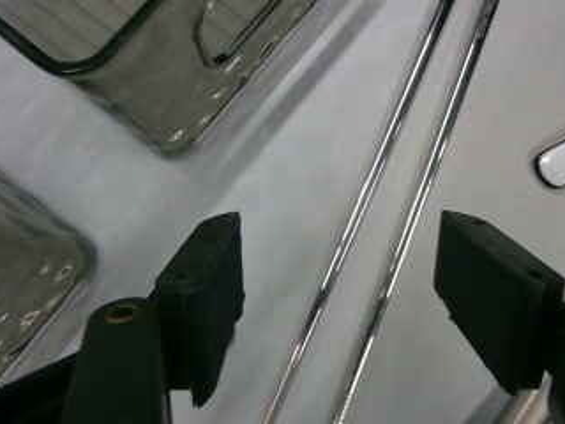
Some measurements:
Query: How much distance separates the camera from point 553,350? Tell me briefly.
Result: Roughly 65 millimeters.
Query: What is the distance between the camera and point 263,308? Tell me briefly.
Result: I'd estimate 157 millimeters.
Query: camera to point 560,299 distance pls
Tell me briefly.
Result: I'd estimate 65 millimeters.
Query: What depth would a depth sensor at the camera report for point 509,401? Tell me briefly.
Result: 146 millimeters or so.
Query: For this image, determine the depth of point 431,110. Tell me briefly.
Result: Point 431,110 sits about 167 millimeters away.
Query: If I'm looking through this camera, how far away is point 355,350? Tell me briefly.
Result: Roughly 153 millimeters from the viewpoint.
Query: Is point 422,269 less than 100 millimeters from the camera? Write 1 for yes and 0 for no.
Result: 0
